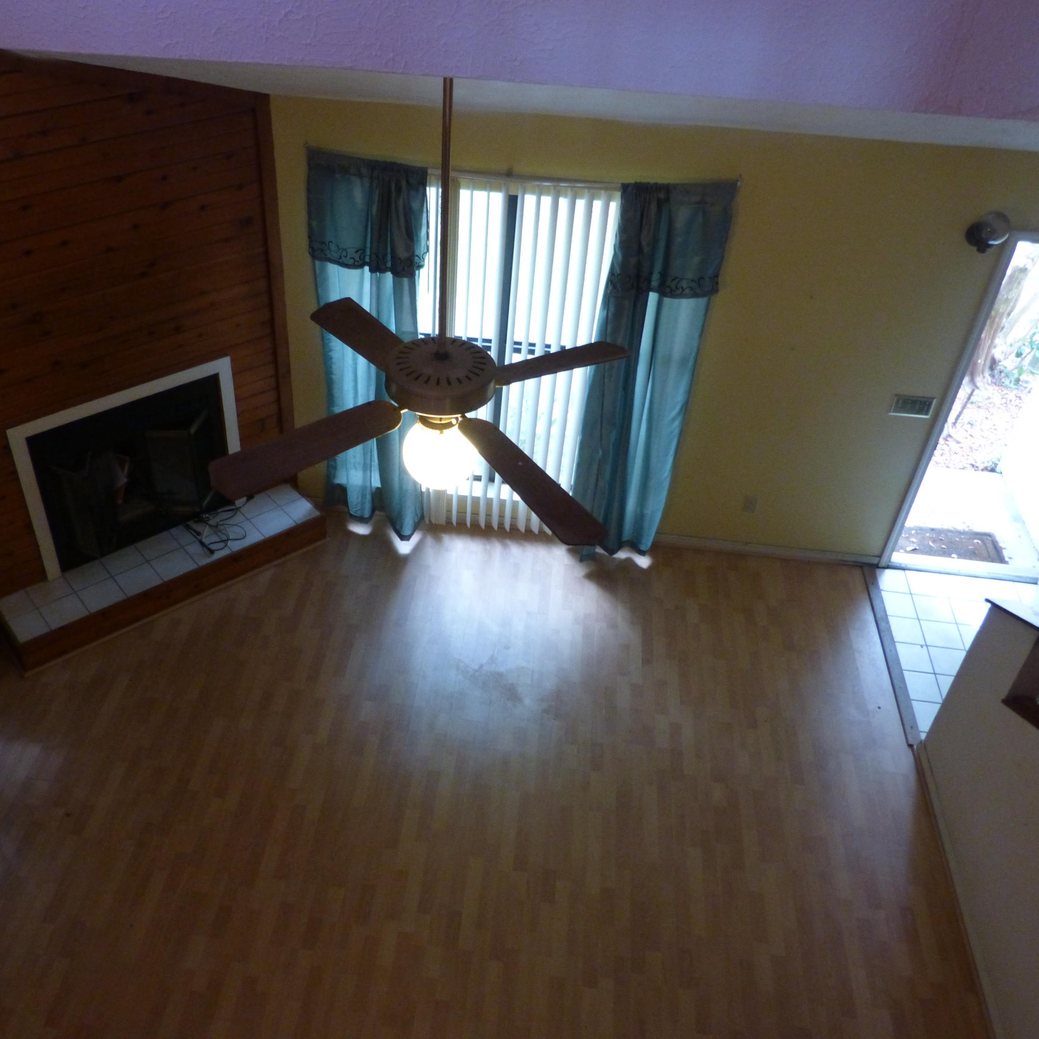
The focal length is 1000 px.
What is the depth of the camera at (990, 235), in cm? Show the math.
Opposite edges: (968, 243), (1009, 218)
True size: about 21.9 cm
Apparent size = sqrt((1009 - 968)^2 + (243 - 218)^2) = 48 px
Depth = focal length * true size / apparent size = 1000 * 21.9 / 48 = 456.2 cm
